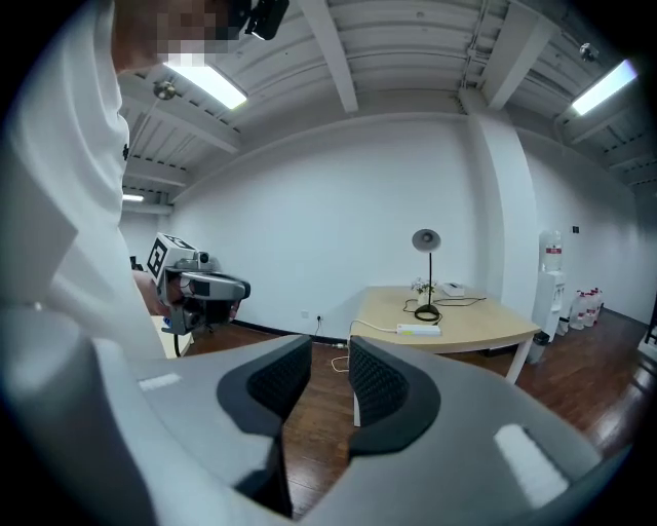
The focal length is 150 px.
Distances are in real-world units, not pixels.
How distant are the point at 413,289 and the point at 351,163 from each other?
1.402m

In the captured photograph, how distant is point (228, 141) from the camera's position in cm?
178.0

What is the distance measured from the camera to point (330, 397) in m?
1.003

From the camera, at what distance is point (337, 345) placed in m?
1.683

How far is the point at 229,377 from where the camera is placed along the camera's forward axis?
5.2cm

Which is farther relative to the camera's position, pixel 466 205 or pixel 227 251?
pixel 227 251

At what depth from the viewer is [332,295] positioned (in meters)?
1.716

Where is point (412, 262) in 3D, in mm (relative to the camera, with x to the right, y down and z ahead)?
(815, 16, 1421)

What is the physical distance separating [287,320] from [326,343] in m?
0.595

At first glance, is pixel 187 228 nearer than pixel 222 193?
No

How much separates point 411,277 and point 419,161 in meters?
1.190

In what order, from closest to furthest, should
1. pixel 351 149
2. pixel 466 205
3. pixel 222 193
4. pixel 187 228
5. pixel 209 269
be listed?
pixel 209 269, pixel 466 205, pixel 351 149, pixel 222 193, pixel 187 228

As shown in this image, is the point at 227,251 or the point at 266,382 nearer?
the point at 266,382

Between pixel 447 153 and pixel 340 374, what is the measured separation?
95.71 inches

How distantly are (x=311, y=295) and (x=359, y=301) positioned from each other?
56.8cm

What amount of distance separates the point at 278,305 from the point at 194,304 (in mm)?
1919

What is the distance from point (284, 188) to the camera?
1.805 meters

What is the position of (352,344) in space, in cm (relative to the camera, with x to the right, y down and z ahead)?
(1.6, 5.7, 9.7)

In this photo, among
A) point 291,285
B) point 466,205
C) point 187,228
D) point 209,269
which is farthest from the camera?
point 187,228

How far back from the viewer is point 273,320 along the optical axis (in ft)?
6.655

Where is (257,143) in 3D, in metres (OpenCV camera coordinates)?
(-1.099, -1.790, 1.900)

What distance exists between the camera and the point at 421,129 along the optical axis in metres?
1.218

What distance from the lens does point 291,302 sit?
1.904m
